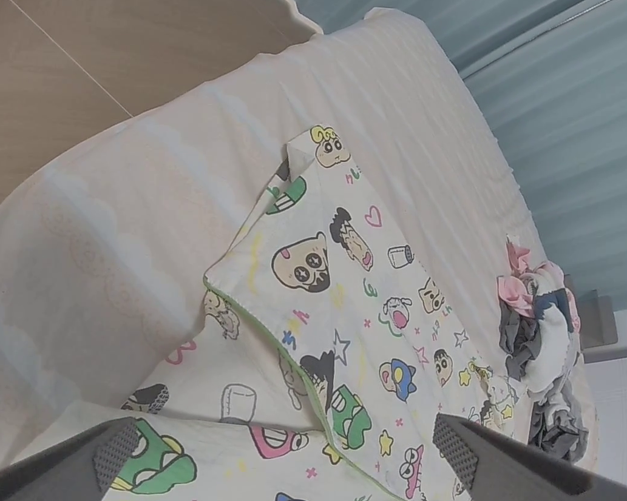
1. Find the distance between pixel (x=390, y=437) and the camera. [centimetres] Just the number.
24.6
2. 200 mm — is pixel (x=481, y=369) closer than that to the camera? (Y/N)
N
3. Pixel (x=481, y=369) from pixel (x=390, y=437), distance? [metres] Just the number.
0.220
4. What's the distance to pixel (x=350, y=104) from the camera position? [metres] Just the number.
0.380
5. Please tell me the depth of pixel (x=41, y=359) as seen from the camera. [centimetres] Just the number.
11.2
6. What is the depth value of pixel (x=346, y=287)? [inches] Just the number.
10.6
